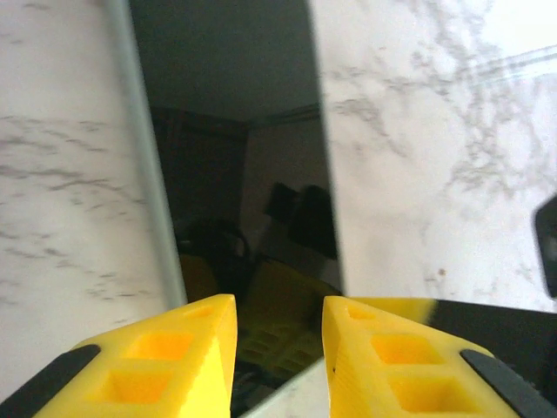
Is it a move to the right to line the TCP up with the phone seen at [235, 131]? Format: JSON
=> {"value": false}
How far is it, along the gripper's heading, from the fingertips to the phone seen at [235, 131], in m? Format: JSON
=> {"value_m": 0.048}
